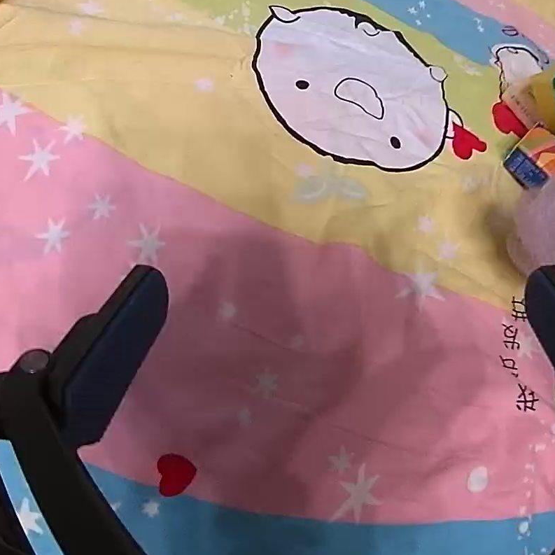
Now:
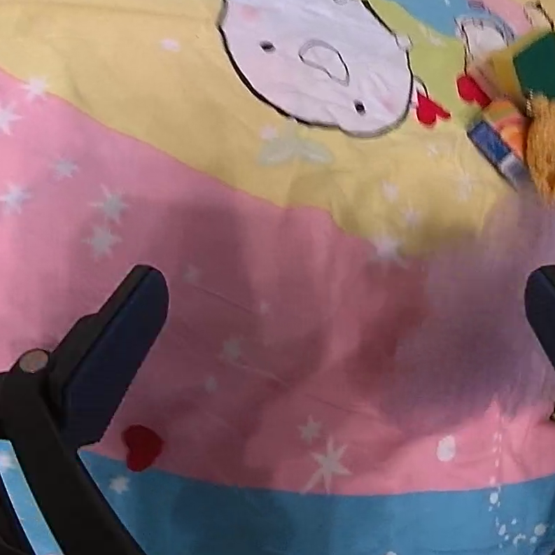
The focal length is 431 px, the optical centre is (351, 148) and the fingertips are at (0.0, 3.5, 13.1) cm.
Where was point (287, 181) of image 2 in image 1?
[323, 218]
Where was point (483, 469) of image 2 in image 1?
[514, 500]
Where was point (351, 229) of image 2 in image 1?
[387, 264]
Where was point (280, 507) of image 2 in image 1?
[308, 535]
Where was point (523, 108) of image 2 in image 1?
out of view
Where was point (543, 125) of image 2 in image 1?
out of view
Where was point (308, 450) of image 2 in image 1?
[339, 480]
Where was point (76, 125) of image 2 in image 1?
[114, 165]
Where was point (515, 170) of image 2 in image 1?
[553, 197]
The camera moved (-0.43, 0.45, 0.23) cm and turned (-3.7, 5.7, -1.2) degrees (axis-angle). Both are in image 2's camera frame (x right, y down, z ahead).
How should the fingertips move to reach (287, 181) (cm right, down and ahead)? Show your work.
In image 1: (323, 218)
Lens distortion: small
Corrected for the turn = (323, 218) rotated by (3.7, -5.7, 1.2) degrees = (279, 189)
Disparity in x = 279 − 287 = -8 px, too small to triangulate
Depth by eye ≈ 20.3 cm
Right of the camera = (x − centre x) × depth / focal length = (287 − 351) × 20.3 / 431 = -3.0 cm
Down from the camera = (y − centre y) × depth / focal length = (181 − 148) × 20.3 / 431 = 1.6 cm
Offset = (right, down, depth) − fingertips = (-3.0, 1.6, 20.3) − (0.0, 3.5, 13.1) = (-3.0, -1.9, 7.2) cm
If I closed now, would that point be between the fingertips? no
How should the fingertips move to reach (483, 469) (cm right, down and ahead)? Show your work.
In image 1: (514, 500)
Lens distortion: too large to triangulate
Depth by eye ≈ 15.3 cm
Right of the camera ≈ 6.2 cm
Down from the camera ≈ 15.1 cm
Offset = (right, down, depth) − fingertips = (6.2, 15.1, 15.3) − (0.0, 3.5, 13.1) = (6.2, 11.6, 2.2) cm
If I closed now, would that point be between the fingertips? no
